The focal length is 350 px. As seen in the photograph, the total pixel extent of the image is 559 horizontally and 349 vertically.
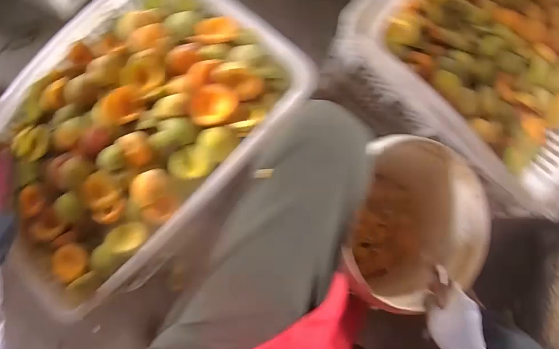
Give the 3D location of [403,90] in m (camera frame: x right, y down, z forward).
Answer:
(0.191, -0.129, 0.505)

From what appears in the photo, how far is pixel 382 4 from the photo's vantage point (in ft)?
1.577

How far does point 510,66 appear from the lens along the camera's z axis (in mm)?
433

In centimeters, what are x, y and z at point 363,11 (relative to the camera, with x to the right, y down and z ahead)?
(13.7, -25.7, 50.3)

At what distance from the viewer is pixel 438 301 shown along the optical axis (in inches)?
16.55

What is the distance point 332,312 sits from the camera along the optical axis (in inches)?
14.33

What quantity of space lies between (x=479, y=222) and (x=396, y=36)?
312mm

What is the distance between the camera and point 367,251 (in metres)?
0.716

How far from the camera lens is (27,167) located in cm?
43.2

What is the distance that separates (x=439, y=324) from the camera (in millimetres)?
384

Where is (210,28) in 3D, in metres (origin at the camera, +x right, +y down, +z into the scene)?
(-0.098, -0.221, 0.488)

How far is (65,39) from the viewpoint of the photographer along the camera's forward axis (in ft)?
1.537

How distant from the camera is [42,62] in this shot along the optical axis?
1.510ft
